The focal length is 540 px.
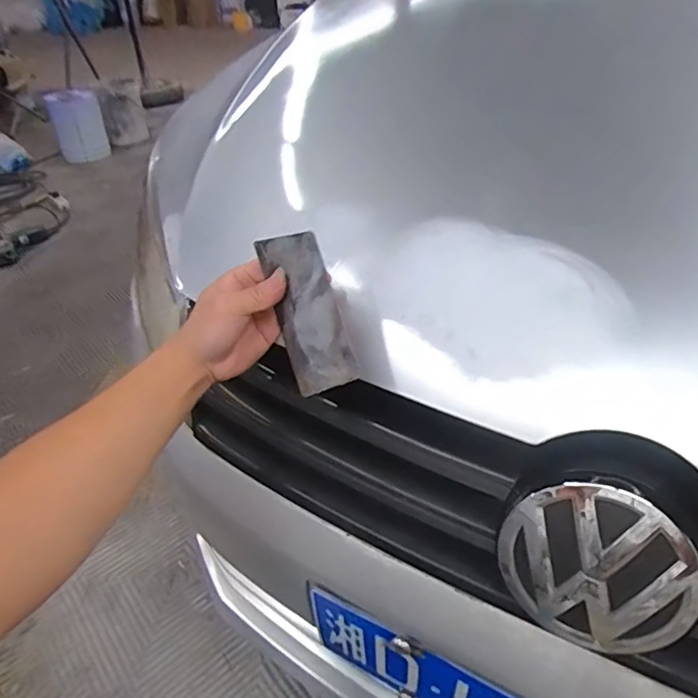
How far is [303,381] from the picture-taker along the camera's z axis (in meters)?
0.427

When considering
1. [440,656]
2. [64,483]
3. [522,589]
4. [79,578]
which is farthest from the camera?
[79,578]

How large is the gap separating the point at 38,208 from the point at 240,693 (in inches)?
87.31

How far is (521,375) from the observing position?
15.23 inches

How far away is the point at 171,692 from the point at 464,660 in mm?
668

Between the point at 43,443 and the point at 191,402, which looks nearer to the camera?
the point at 43,443

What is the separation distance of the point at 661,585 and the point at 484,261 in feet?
0.836

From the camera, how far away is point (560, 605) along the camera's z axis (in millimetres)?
388

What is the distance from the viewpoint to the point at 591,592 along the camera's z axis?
37.5 cm

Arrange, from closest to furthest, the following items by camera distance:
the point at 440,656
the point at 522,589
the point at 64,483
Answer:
the point at 64,483 → the point at 522,589 → the point at 440,656

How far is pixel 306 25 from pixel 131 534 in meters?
1.006

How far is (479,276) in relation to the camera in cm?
41.6

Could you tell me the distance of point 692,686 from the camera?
372 mm

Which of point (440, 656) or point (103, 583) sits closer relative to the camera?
point (440, 656)

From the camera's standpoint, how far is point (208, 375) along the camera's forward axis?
0.443 m

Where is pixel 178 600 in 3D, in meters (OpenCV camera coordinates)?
(-0.323, 0.477, 1.019)

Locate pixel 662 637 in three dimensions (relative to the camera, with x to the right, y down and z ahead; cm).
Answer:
(21.3, 19.6, 36.6)

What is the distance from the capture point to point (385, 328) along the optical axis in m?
0.438

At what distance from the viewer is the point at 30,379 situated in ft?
4.954

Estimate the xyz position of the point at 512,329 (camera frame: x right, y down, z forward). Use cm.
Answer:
(11.9, -1.4, 39.4)

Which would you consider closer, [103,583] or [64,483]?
[64,483]

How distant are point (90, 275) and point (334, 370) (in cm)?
157.4

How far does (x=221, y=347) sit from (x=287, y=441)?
0.457 ft
